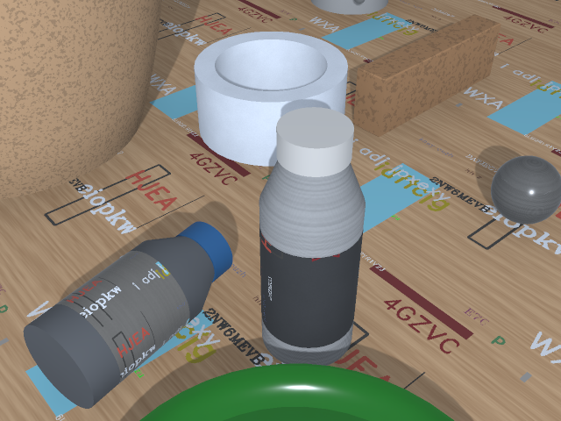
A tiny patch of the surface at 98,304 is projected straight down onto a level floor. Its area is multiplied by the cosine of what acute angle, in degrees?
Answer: 11
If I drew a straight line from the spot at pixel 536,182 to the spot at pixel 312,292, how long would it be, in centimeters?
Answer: 16.3
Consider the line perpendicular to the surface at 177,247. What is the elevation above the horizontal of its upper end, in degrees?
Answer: 63
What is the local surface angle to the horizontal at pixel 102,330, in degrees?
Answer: 37
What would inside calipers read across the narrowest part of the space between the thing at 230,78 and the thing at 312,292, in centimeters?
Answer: 12.1
